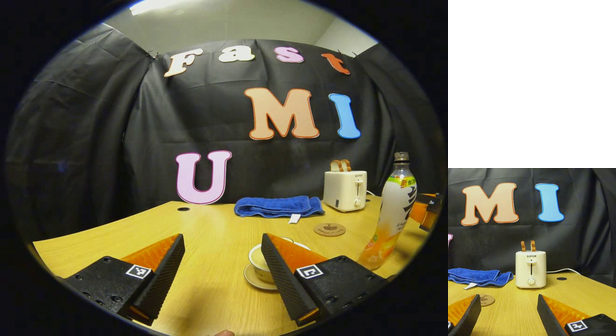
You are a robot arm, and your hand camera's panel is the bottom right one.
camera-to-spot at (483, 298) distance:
14.0 in
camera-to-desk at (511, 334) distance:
7.3 in
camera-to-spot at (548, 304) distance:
5.1 in
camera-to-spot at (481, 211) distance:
26.0 in
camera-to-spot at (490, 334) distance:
7.0 in
